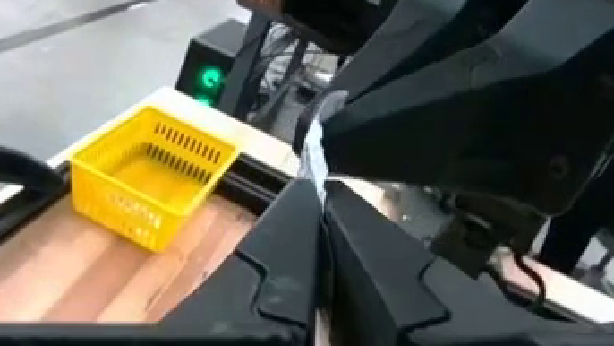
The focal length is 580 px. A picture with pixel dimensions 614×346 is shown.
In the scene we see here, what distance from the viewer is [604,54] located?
0.443 feet

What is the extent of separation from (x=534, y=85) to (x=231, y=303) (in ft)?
0.330

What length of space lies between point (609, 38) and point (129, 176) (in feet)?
1.665

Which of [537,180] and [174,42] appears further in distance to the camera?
[174,42]

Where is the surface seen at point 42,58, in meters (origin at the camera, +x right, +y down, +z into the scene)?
(-1.200, -0.516, 2.507)

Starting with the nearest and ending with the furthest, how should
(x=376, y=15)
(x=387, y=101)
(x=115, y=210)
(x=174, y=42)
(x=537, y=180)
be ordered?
(x=387, y=101), (x=537, y=180), (x=376, y=15), (x=115, y=210), (x=174, y=42)

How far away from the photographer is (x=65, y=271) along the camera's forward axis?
44.8 centimetres

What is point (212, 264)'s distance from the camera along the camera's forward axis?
0.523 metres

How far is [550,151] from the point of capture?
0.151 metres

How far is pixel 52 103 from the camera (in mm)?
2246

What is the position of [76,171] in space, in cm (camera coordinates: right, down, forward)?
(-19.4, -0.2, 47.5)

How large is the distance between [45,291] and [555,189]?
381 mm

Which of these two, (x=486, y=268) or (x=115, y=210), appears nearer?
(x=115, y=210)

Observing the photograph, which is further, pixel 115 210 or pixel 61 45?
pixel 61 45

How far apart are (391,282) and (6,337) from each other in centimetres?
4.6

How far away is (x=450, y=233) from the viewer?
0.602 meters

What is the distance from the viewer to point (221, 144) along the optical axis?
0.598m

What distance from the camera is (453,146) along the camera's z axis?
13.7 centimetres

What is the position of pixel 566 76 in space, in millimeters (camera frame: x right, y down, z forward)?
(60, -23, 137)

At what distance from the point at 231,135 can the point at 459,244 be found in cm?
30.0

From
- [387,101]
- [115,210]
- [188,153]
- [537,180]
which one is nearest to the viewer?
[387,101]

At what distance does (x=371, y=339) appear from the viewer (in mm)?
75

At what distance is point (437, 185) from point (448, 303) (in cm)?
8.0
